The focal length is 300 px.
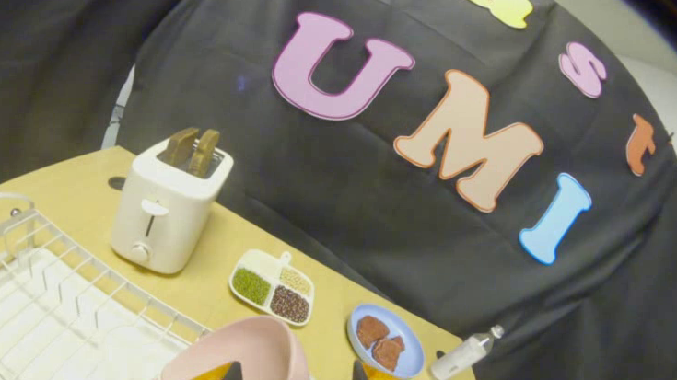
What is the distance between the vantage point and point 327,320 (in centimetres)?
52.6

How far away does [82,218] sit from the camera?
412 millimetres

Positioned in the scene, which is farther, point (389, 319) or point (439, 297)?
point (439, 297)

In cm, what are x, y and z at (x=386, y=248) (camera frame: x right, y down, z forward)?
(13.3, 18.1, 80.7)

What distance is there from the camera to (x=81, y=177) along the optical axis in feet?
1.677

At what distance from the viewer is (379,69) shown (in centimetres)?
70.3

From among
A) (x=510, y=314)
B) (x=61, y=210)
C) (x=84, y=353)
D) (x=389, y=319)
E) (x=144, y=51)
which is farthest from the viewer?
(x=510, y=314)

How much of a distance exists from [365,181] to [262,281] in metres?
0.394

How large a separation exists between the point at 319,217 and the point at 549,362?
99.2 cm

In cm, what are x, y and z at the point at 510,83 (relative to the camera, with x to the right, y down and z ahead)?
(46.8, -36.2, 68.1)

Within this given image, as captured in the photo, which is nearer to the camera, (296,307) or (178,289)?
(178,289)

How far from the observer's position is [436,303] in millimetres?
830

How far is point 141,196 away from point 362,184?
1.752 ft

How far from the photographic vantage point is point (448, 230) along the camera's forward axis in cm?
78.0

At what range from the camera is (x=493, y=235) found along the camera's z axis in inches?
30.38

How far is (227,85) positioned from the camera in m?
0.731

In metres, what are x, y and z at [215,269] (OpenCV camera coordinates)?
(-0.224, 0.159, 0.497)

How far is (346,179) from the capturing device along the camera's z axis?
2.544ft

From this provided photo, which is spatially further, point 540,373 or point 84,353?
point 540,373

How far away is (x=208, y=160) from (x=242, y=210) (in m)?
0.392

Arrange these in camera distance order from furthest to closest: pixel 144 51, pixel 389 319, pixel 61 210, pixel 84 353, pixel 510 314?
pixel 510 314
pixel 144 51
pixel 389 319
pixel 61 210
pixel 84 353

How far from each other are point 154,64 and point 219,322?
847 mm

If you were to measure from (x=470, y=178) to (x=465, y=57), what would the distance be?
380 mm
